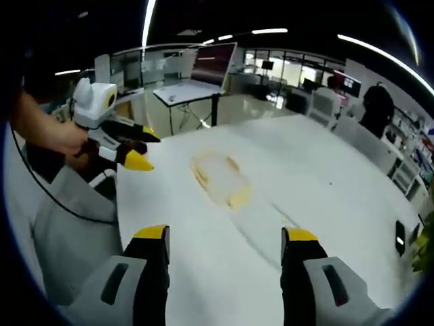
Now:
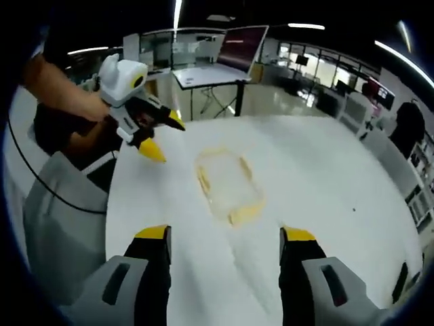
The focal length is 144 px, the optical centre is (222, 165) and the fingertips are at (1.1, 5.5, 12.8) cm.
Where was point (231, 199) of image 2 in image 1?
[226, 188]
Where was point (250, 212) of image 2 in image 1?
[244, 196]
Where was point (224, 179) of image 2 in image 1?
[217, 175]
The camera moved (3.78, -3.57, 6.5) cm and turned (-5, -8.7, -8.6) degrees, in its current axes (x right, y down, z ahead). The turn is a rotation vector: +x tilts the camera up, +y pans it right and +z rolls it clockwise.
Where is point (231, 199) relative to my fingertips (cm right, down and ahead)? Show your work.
Same point in image 1: (226, 188)
Lens distortion: small
With the camera's turn undone = (226, 188) rotated by (5, 8.7, 8.6) degrees = (245, 178)
Shift in y = 178 - 199 = -21 px
Pixels from centre = 178 - 165 = 13 px
Depth = (focal length × move down - pixels from centre × move ahead) / shift = (144 × (-3.57) - 13 × 6.5) / (-21) = (-514.08 - 84.5) / (-21) = -598.58 / (-21) = 28.5 cm
Right of the camera ≈ 1.8 cm
Down from the camera ≈ 6.9 cm
Offset = (right, down, depth) - fingertips = (1.8, 6.9, 28.5) - (1.1, 5.5, 12.8) = (0.7, 1.4, 15.7) cm
Would the fingertips close on that exact spot? no
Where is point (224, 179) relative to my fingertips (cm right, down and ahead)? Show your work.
Same point in image 1: (217, 175)
Lens distortion: small
With the camera's turn undone = (217, 175) rotated by (5, 8.7, 8.6) degrees = (238, 163)
Shift in y = 163 - 179 = -16 px
Pixels from centre = 163 - 165 = -2 px
Depth = (focal length × move down - pixels from centre × move ahead) / shift = (144 × (-3.57) - (-2) × 6.5) / (-16) = (-514.08 - (-13)) / (-16) = -501.08 / (-16) = 31.3 cm
Right of the camera ≈ 0.4 cm
Down from the camera ≈ 3.2 cm
Offset = (right, down, depth) - fingertips = (0.4, 3.2, 31.3) - (1.1, 5.5, 12.8) = (-0.7, -2.3, 18.5) cm
Would the fingertips close on that exact spot? no
